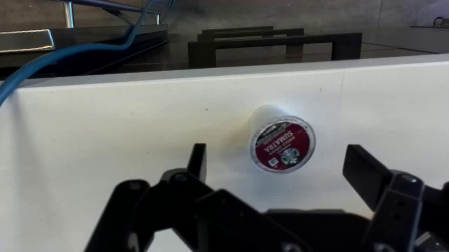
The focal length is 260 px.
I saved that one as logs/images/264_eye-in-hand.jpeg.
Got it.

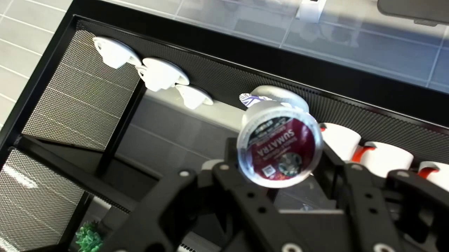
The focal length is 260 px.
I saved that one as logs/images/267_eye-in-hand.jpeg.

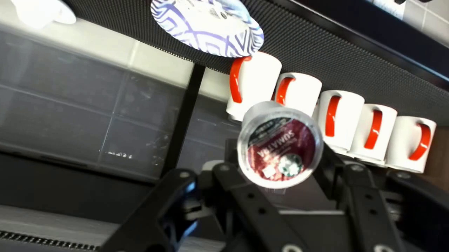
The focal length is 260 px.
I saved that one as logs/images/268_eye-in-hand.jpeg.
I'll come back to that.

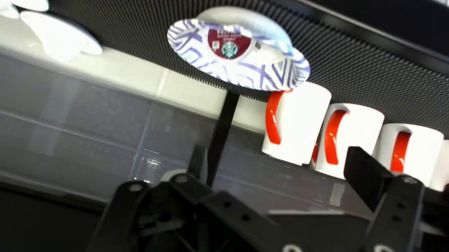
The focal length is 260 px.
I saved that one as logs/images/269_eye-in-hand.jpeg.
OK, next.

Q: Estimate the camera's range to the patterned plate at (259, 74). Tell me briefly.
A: Depth: 0.322 metres.
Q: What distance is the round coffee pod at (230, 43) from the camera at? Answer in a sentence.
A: It's about 0.295 metres away.
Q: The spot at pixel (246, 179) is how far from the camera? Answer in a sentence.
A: It's 0.523 metres away.
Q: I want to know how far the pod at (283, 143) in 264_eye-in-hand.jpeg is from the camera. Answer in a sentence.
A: That's 0.190 metres.
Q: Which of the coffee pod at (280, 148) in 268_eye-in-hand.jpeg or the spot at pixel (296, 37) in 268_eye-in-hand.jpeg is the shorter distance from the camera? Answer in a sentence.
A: The coffee pod at (280, 148) in 268_eye-in-hand.jpeg is closer to the camera.
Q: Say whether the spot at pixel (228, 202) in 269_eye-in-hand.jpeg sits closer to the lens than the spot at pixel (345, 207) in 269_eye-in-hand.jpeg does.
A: Yes
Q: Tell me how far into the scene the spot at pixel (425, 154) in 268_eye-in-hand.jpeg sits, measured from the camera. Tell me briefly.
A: 0.549 metres.
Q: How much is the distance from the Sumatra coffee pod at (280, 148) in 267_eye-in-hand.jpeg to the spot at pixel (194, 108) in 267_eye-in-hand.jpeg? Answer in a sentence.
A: It comes to 0.641 metres.
